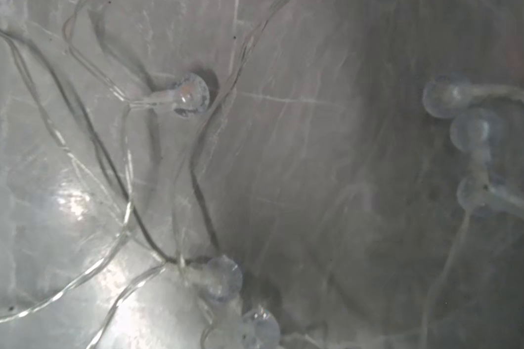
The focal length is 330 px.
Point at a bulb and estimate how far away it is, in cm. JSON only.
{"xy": [256, 330], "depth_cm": 13.8}
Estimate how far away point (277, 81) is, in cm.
13.7
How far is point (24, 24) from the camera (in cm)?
13.8
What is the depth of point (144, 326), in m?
0.14
